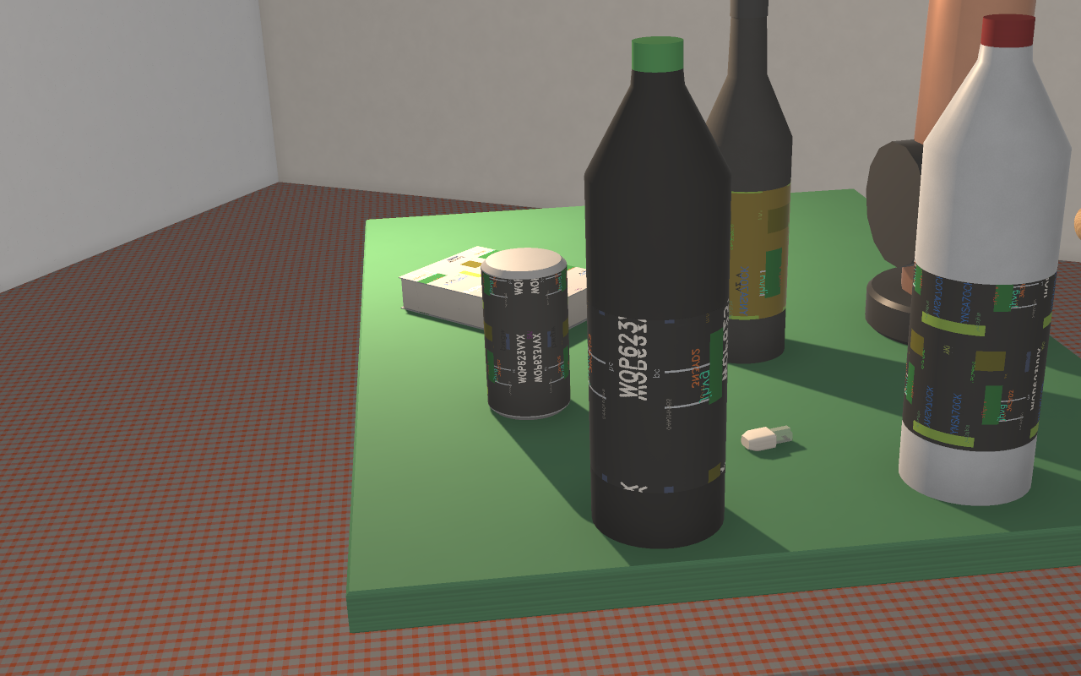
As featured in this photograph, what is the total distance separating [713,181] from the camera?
735 millimetres

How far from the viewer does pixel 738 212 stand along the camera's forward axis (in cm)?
103.6

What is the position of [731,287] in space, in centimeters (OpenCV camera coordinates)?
(15.9, -4.2, 106.1)

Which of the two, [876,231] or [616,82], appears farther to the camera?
[616,82]

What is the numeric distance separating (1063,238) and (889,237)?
328.1 centimetres

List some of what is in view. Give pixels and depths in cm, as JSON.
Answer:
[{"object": "can", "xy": [526, 332], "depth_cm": 96.3}, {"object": "plug", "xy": [766, 438], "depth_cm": 92.8}]

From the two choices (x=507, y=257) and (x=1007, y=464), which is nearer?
(x=1007, y=464)

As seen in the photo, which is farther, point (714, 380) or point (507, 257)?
point (507, 257)

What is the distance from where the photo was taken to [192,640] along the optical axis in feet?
7.578

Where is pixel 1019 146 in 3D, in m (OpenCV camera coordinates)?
(0.286, -0.114, 0.762)

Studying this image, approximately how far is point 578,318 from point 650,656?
3.902ft

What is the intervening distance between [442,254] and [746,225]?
44.9 cm

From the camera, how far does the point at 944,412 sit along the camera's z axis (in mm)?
833

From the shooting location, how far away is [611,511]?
815 millimetres

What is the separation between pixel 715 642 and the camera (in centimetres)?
224.9

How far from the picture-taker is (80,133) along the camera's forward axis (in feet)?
14.396

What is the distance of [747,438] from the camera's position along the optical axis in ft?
3.048

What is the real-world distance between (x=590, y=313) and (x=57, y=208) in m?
3.950
